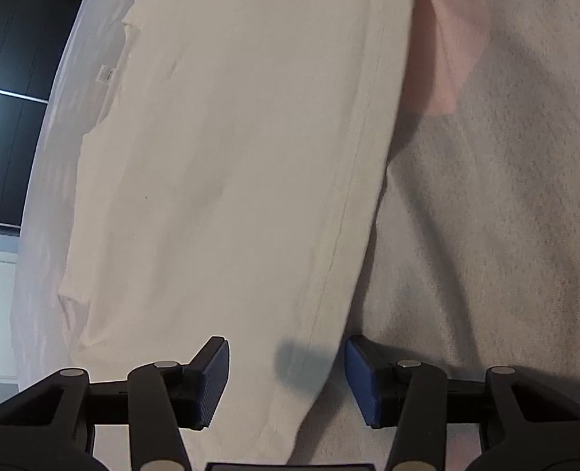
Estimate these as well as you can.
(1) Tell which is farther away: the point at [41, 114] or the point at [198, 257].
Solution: The point at [41, 114].
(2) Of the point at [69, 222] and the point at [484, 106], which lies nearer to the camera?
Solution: The point at [484, 106].
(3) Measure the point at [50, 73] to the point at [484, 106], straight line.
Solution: 265.6 cm.
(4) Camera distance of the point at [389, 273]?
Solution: 13.6 cm.
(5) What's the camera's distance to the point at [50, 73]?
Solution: 212.5 cm.
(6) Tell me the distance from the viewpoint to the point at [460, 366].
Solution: 11.3 cm.
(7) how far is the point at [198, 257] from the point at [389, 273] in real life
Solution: 11.6 cm.
